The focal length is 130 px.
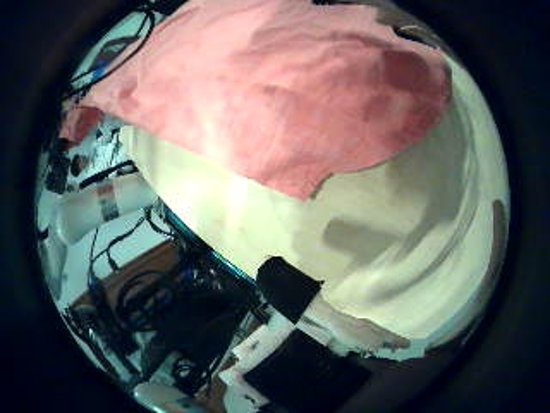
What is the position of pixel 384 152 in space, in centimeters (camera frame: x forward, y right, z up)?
(6.3, 7.3, 3.3)

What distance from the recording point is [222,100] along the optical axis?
9.4cm

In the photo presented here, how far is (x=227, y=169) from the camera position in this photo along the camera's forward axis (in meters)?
0.114

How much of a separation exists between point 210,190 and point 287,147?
0.092 m

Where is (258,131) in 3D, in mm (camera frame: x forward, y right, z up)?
(92, -9, 55)

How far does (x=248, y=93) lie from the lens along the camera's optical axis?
0.276 ft

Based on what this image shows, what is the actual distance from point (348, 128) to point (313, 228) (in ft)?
0.249

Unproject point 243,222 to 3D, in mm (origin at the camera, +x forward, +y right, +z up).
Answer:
(126, -27, -20)

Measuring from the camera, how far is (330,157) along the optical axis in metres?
0.078

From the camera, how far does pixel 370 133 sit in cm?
6.3

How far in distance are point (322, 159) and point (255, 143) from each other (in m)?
0.052

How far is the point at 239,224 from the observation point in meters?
0.129

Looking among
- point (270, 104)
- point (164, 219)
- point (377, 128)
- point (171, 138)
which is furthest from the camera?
point (164, 219)

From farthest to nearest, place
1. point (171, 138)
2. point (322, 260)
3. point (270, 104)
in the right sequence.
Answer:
point (171, 138) > point (322, 260) > point (270, 104)

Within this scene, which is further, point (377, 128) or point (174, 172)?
point (174, 172)

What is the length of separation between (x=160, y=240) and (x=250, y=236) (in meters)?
1.822

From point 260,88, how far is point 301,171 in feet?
0.240

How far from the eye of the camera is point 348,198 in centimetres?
8.2

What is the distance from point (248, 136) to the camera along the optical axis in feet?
0.317

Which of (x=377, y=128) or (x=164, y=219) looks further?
(x=164, y=219)

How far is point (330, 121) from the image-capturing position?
71 mm

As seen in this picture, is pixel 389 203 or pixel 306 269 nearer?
pixel 389 203

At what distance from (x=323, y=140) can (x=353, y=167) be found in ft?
0.087
